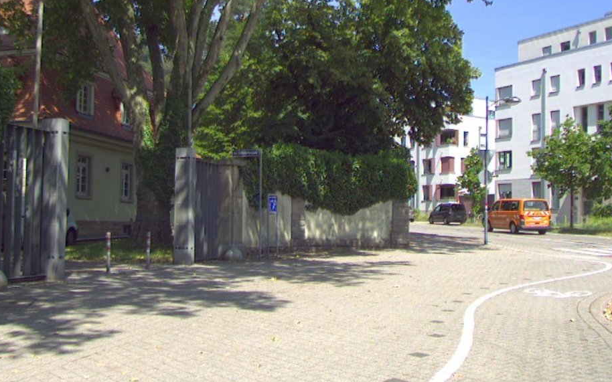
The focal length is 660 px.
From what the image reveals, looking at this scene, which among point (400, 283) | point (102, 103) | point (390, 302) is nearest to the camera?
point (390, 302)

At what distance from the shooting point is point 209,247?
18.7 metres

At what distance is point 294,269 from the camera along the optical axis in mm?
15915

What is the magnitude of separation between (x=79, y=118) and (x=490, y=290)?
22620 mm

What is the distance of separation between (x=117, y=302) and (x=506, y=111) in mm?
57368

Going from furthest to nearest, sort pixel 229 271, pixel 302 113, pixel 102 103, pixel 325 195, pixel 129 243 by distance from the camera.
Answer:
pixel 102 103, pixel 302 113, pixel 325 195, pixel 129 243, pixel 229 271

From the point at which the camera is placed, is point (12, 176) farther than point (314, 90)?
No

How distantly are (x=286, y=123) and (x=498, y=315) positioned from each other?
60.0 ft

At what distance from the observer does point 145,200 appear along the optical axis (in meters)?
20.9

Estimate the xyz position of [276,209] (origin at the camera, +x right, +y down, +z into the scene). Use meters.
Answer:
(-0.95, 0.55, 20.24)

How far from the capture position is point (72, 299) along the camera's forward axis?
371 inches

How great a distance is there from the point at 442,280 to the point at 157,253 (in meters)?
8.97

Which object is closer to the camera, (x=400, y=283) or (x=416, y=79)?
(x=400, y=283)

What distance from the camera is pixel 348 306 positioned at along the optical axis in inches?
375

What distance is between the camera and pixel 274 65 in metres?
27.8

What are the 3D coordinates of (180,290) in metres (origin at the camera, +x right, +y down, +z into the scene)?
(-2.09, 1.59, 10.86)

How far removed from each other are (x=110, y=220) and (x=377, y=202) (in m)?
14.7

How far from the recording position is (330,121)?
27.3 metres

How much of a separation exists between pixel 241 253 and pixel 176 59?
6464mm

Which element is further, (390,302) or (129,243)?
(129,243)

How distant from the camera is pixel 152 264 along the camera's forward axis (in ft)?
55.1

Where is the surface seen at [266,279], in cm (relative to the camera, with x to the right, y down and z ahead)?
(-80, 169, 1313)

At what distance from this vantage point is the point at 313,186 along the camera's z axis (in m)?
22.5
